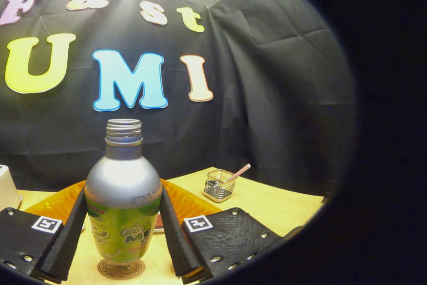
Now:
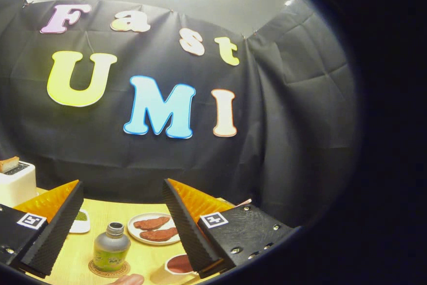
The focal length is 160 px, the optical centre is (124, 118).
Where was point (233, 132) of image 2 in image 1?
[210, 96]
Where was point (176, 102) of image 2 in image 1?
[145, 71]
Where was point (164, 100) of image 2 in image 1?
[132, 71]
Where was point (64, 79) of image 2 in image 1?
[21, 67]
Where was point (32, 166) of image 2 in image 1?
[5, 167]
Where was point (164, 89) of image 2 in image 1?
[130, 59]
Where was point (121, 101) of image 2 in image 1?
[86, 78]
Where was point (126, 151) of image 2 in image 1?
[102, 131]
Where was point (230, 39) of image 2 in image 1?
[192, 9]
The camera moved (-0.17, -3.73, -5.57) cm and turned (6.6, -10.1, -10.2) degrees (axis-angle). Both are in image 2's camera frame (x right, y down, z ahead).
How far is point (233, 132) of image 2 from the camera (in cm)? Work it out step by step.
Same point in image 1: (210, 96)
Lens distortion: too large to triangulate
Depth by eye ≈ 75.1 cm
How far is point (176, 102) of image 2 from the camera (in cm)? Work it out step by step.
Same point in image 1: (145, 71)
Lens distortion: too large to triangulate
Depth by eye ≈ 71.4 cm
